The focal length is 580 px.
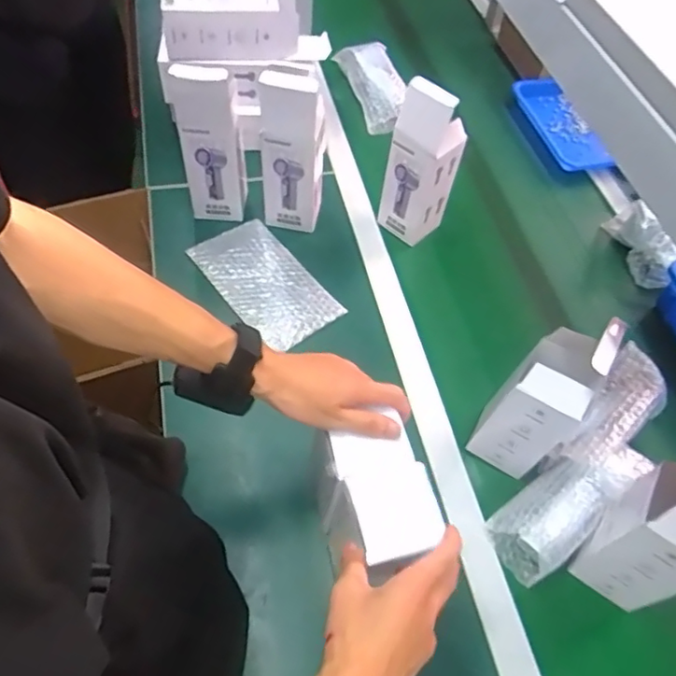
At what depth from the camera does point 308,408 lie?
486mm

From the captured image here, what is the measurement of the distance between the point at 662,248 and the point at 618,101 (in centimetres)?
58.3

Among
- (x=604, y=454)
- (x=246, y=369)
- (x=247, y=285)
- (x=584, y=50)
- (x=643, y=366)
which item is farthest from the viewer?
(x=247, y=285)

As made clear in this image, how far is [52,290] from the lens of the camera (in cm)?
38.8

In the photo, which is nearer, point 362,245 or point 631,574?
point 631,574

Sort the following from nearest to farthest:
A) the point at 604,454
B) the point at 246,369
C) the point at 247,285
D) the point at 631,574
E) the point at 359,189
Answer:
the point at 246,369, the point at 631,574, the point at 604,454, the point at 247,285, the point at 359,189

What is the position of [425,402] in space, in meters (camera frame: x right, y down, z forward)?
(0.108, 0.081, 0.717)

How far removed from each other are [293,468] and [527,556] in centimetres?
28.3

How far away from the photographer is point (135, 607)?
403 mm

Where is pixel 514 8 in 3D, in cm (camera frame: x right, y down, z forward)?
(13.9, -26.0, 45.6)

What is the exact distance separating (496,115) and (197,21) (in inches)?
23.04

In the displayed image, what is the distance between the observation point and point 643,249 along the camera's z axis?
0.879 m

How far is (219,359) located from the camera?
45.3cm

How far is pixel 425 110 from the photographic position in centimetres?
72.4

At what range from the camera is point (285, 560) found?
652mm

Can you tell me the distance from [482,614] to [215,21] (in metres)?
0.832

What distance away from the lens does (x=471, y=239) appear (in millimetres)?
909

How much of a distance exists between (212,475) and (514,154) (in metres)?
0.772

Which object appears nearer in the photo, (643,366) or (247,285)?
(643,366)

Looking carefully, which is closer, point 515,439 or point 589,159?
point 515,439

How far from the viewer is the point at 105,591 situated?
0.382 m

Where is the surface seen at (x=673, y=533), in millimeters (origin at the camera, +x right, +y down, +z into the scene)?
(283, 165, 487)

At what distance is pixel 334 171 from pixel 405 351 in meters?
0.373
